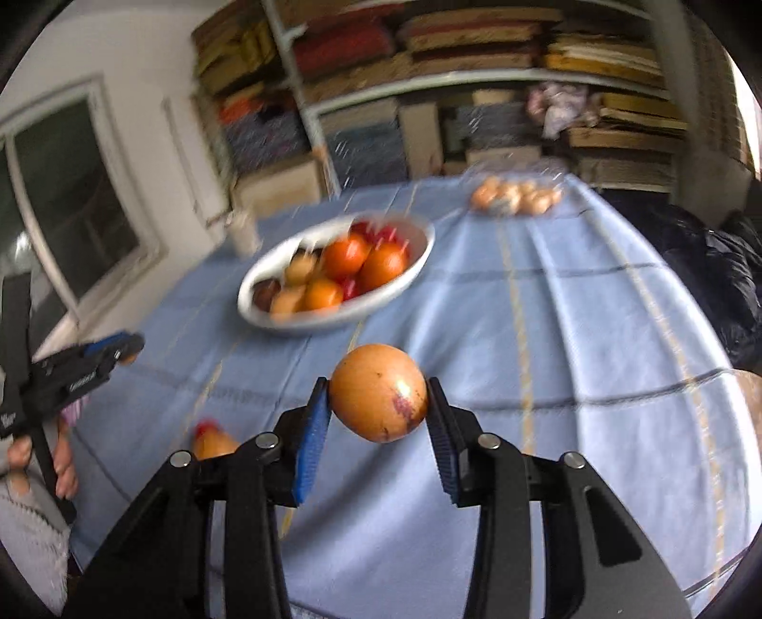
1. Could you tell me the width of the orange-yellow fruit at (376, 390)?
approx. 4.0 cm
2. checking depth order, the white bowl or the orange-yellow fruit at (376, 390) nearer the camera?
the orange-yellow fruit
